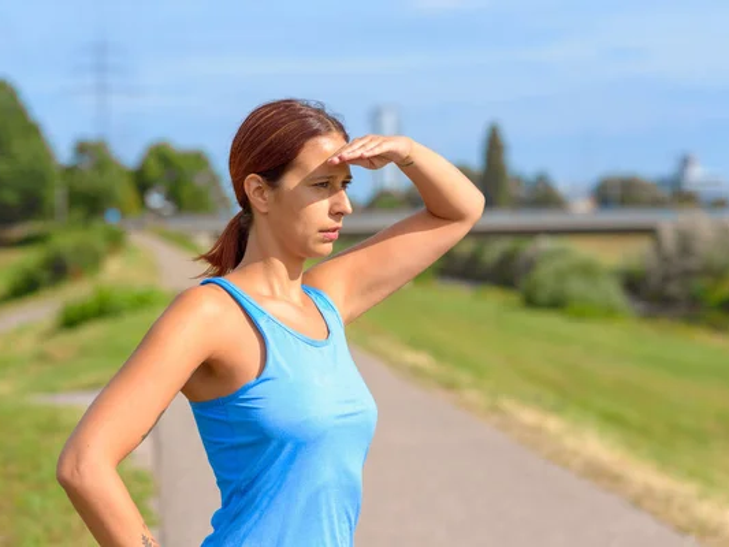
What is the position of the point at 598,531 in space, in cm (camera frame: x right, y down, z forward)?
(139, 153, 691)

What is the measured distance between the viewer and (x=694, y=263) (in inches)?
2349

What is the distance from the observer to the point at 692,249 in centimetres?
6038

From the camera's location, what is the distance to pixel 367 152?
2.58 m

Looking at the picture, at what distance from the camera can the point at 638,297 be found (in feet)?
211

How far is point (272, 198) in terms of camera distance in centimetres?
258

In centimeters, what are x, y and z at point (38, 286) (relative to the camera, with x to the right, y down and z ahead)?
(-1222, 49, 4383)

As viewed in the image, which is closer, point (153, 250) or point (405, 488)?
point (405, 488)

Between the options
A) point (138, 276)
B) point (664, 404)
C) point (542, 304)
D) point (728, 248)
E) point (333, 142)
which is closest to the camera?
point (333, 142)

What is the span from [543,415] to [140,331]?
358 inches

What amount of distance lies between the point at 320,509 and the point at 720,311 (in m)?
55.6

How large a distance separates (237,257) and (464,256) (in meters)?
77.4

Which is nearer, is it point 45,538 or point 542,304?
point 45,538

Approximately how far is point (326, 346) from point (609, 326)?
41.2 metres

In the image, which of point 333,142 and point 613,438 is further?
point 613,438

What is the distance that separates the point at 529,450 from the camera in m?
9.53

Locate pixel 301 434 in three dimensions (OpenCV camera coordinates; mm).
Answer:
(-129, 330, 2390)

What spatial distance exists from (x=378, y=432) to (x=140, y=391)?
8184 millimetres

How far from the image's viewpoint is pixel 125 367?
2253 mm

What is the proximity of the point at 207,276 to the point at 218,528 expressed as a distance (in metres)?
0.64

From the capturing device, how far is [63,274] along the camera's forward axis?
42.2 meters

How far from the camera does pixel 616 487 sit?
8129 mm

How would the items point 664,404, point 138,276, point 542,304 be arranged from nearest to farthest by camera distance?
point 664,404
point 138,276
point 542,304
